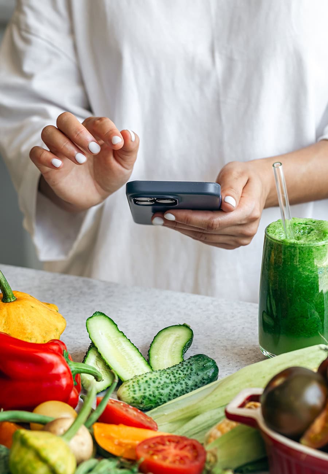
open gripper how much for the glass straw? 0.7 cm.
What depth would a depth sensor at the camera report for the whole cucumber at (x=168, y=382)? 58.2 cm.
